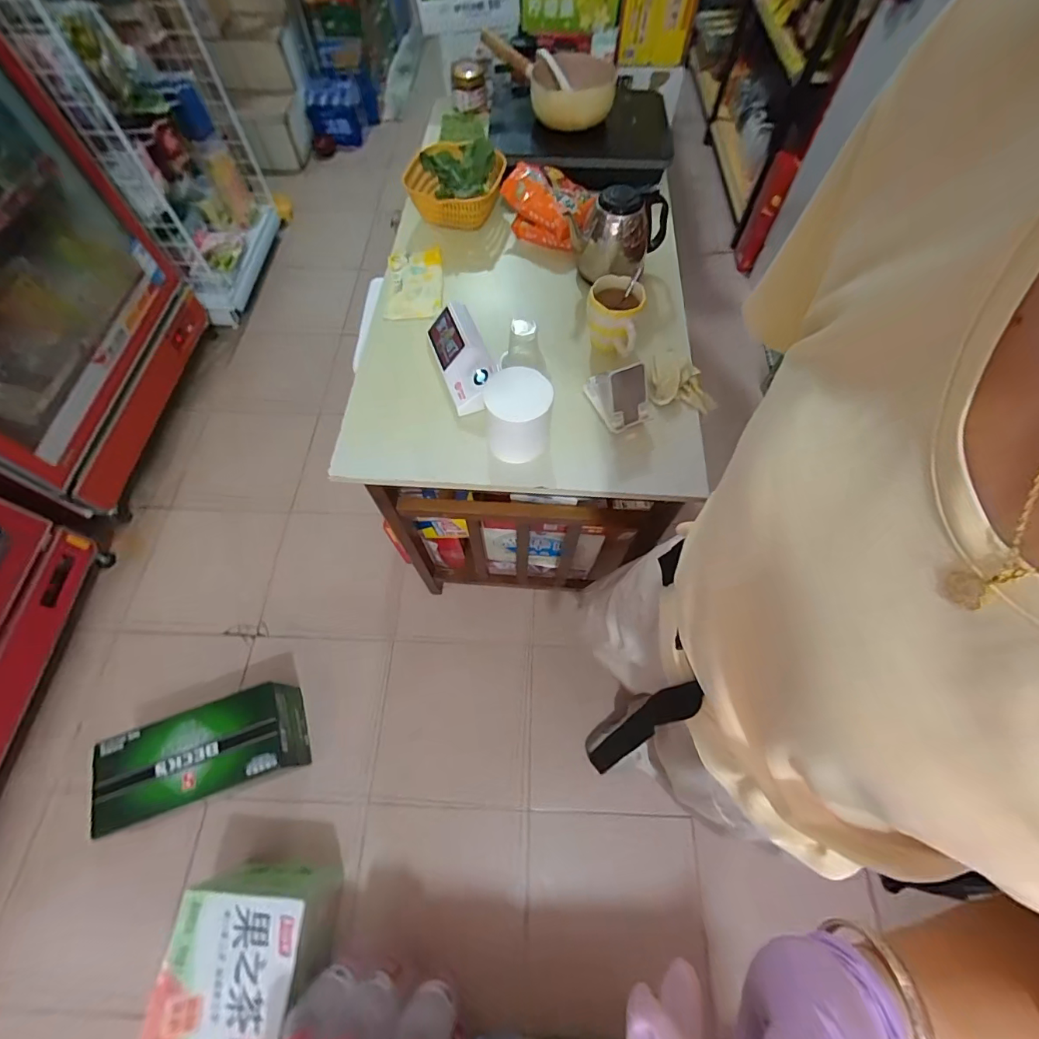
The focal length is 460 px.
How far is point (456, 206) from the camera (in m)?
0.87
